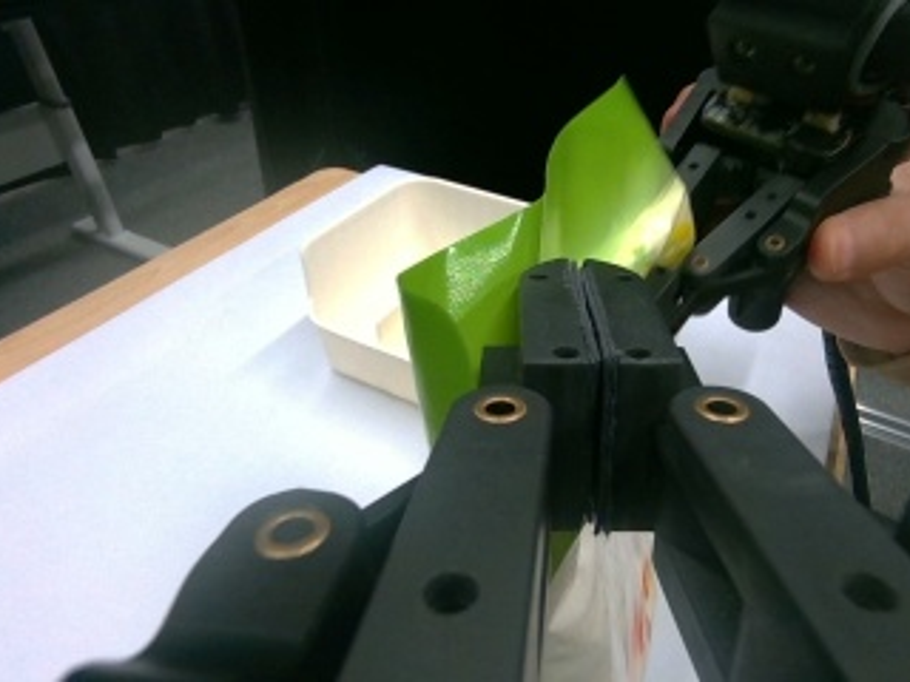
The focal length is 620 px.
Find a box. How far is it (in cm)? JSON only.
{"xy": [425, 211], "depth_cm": 47.0}
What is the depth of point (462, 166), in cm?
127.2
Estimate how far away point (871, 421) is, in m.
1.32
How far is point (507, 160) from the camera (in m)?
1.22
